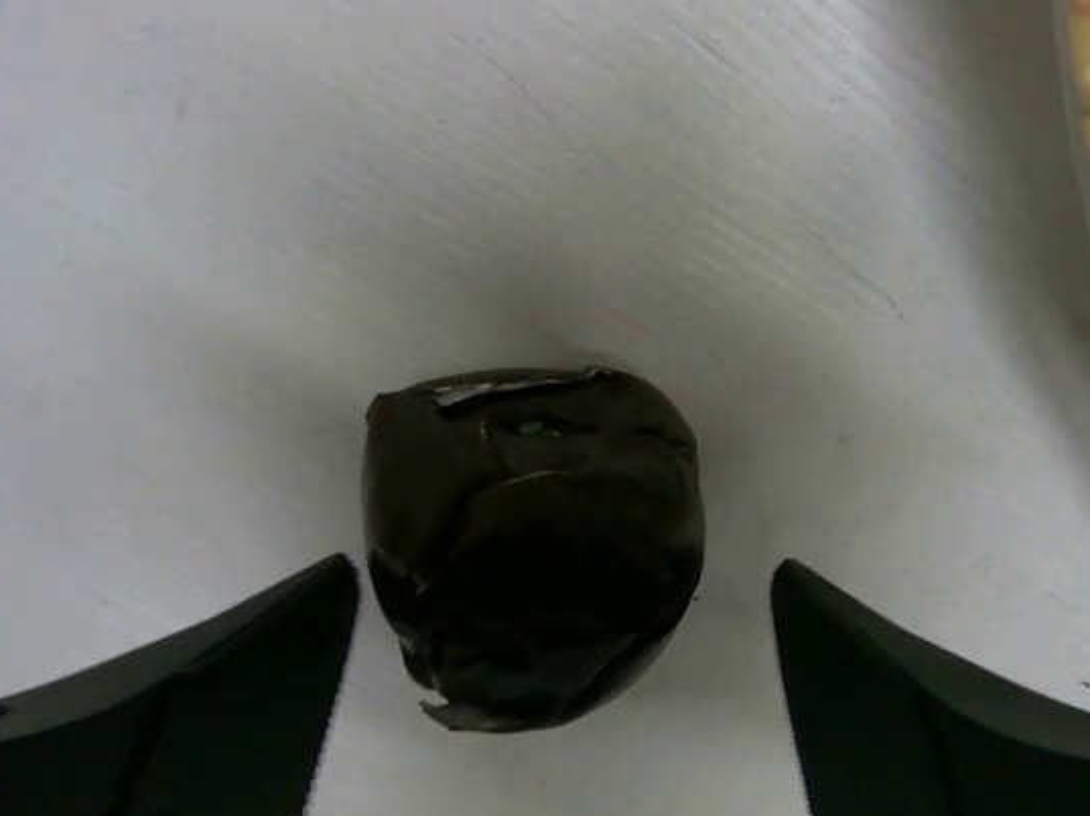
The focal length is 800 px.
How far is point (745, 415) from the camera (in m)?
0.146
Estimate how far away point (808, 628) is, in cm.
12.5
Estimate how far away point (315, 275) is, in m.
0.140
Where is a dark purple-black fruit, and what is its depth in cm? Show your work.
Position in the image: (534, 542)
Edges: (369, 564), (704, 531)
Size in pixels = √((704 - 369)² + (564 - 531)²) = 337 px
Physical size ≈ 5.0 cm
Depth = focal length · physical size / size in pixels = 800 · 5.0 / 337 = 11.9 cm
